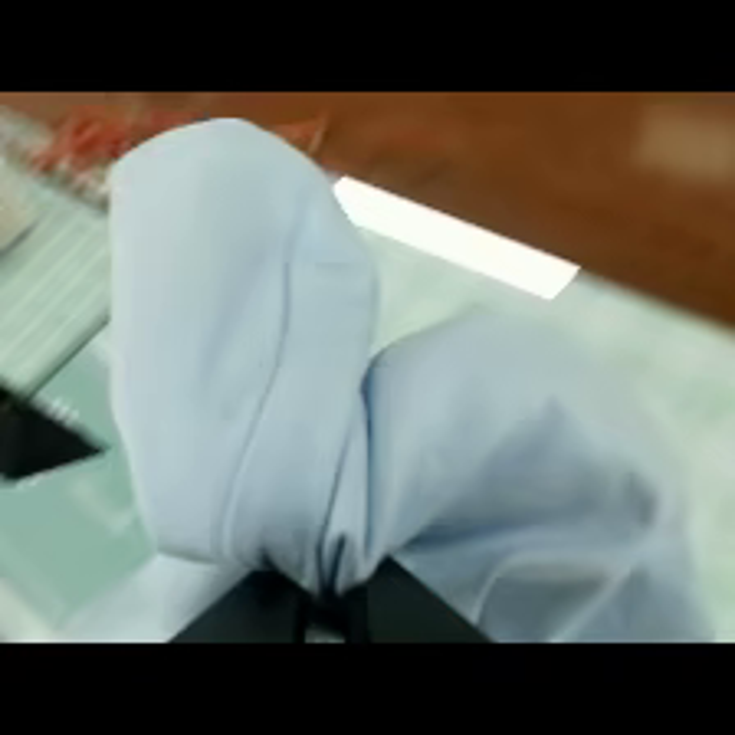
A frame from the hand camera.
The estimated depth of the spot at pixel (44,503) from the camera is 81.5 centimeters.
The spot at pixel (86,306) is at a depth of 93.8 centimeters.
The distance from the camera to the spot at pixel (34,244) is 103.5 centimeters.
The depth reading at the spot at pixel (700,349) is 66.3 centimeters.
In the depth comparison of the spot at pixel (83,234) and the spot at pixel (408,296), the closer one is the spot at pixel (408,296).
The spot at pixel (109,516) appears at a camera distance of 77.8 centimeters.
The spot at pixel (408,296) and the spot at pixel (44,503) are 45.1 centimeters apart.
